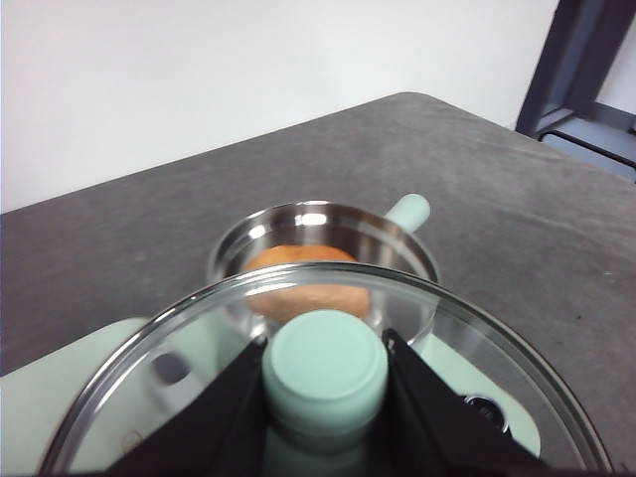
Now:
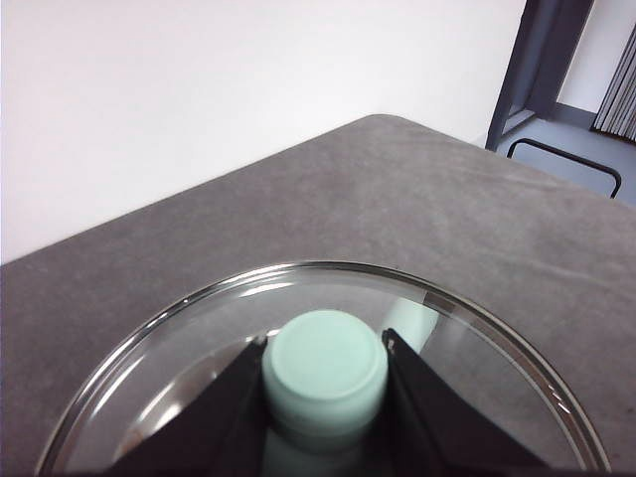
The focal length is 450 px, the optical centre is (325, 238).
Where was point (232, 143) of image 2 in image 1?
[280, 105]
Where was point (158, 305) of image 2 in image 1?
[220, 217]
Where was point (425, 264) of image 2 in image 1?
[432, 207]
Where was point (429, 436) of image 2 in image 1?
on the gripper
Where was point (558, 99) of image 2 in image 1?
[598, 99]
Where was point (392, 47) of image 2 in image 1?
[424, 32]
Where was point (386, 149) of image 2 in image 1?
[411, 120]
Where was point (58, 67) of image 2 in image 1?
[158, 30]
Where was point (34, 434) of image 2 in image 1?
[135, 286]
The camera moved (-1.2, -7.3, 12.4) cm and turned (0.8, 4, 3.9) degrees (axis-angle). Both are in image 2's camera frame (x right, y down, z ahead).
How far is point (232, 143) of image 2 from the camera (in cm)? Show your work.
In image 1: (280, 105)
Lens distortion: small
Without the rotation = (280, 105) rotated by (-0.8, -4, -3.9) degrees = (239, 115)
Parallax in y = 115 - 143 = -28 px
Pixels from centre = 115 - 238 = -123 px
Depth = (focal length * move down - pixels from centre * move ahead) / parallax = (450 * (-7.3) - (-123) * 12.4) / (-28) = (-3285 - (-1525.2)) / (-28) = -1759.8 / (-28) = 62.9 cm
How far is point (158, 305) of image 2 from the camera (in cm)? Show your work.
In image 1: (220, 217)
Lens distortion: small
Without the rotation = (220, 217) rotated by (-0.8, -4, -3.9) degrees = (185, 231)
Parallax in y = 231 - 305 = -74 px
Pixels from centre = 231 - 238 = -7 px
Depth = (focal length * move down - pixels from centre * move ahead) / parallax = (450 * (-7.3) - (-7) * 12.4) / (-74) = (-3285 - (-86.8)) / (-74) = -3198.2 / (-74) = 43.2 cm
